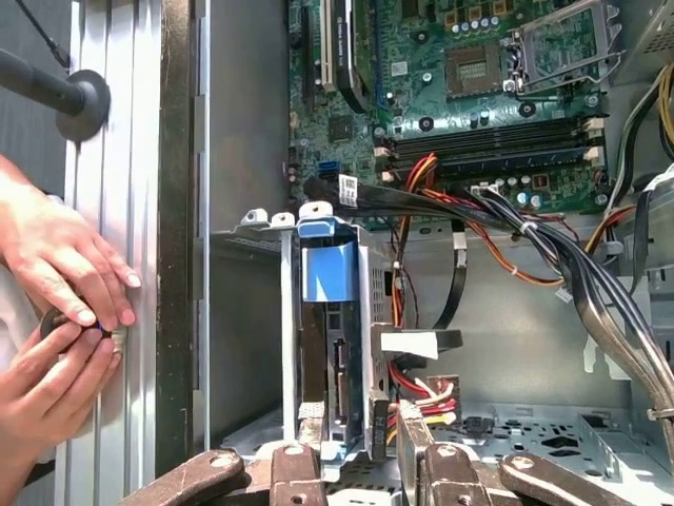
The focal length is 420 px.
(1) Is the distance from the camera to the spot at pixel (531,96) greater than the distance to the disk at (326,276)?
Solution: yes
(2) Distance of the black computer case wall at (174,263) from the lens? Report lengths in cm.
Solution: 21.0 centimeters
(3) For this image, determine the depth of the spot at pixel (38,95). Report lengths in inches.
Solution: 16.8 inches
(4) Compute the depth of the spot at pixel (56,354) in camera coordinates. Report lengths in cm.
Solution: 37.8 centimeters
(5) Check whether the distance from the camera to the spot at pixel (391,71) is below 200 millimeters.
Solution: no
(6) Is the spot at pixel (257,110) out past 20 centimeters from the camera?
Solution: yes
